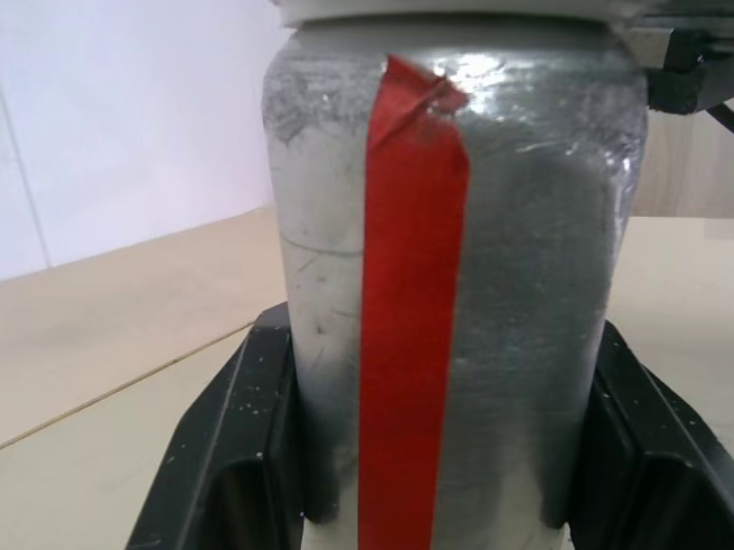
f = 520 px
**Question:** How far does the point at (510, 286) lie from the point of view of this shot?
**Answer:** Around 5.5 cm

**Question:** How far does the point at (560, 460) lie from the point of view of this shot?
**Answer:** Around 6.6 cm

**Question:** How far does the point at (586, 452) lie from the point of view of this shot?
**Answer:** Around 6.6 cm

